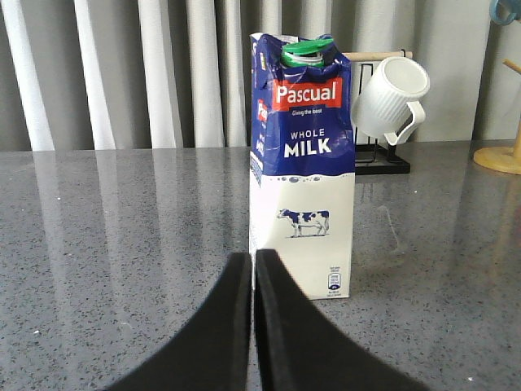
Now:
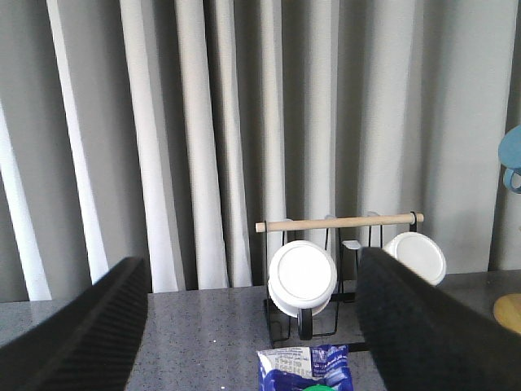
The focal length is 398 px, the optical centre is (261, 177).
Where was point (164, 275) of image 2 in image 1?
[162, 132]
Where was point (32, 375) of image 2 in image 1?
on the gripper
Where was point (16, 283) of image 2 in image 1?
[18, 136]
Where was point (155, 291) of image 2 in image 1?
[155, 146]
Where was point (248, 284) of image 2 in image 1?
[243, 144]
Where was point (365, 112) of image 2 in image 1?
out of view
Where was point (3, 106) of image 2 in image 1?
out of view
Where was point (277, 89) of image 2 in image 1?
out of view
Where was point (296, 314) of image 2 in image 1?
hidden
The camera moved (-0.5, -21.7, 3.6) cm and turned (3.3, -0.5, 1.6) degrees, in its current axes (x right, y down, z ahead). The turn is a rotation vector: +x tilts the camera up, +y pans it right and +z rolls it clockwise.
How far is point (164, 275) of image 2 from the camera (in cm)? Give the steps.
Same point in image 1: (162, 132)
Lens distortion: small
With the camera's turn undone = (162, 132) rotated by (-3.3, 0.5, -1.6) degrees = (165, 158)
Parallax in y = 158 - 275 = -117 px
Pixels from centre = 158 - 177 = -19 px
Depth = (focal length * move down - pixels from centre * move ahead) / parallax = (398 * (-21.7) - (-19) * 3.6) / (-117) = (-8636.6 - (-68.4)) / (-117) = -8568.2 / (-117) = 73.2 cm
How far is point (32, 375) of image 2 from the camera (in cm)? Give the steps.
Same point in image 1: it moves with the camera, so can't triangulate
Depth ≈ 6.2 cm
